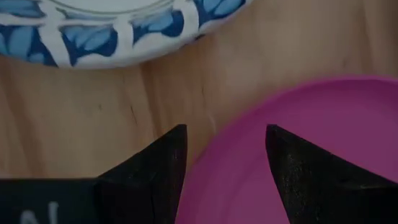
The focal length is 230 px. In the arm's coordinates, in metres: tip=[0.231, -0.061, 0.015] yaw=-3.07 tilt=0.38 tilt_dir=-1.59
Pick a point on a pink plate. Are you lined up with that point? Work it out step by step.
Pink plate: at (337, 144)
Where the gripper would land: (224, 130)
Gap right in the image ≈ 0.071 m
Gap up in the image ≈ -0.009 m
Image right, in the arm's axes = (cos(yaw), sin(yaw)) = (cos(-3.07), sin(-3.07)) = (-0.997, -0.072)
Image up, in the arm's axes = (-sin(yaw), cos(yaw)) = (0.072, -0.997)
Move = gap right · image right + gap up · image up = 0.071 · (-0.997, -0.072) + (-0.009) · (0.072, -0.997) = (-0.071, 0.004) m
Target = tip + move = (0.231, -0.061) + (-0.071, 0.004) = (0.160, -0.057) m
Length of the move = √((-0.071)² + 0.004²) = 0.071 m
Lined up (within 0.02 m)? 0.071 ≥ 0.02, so no
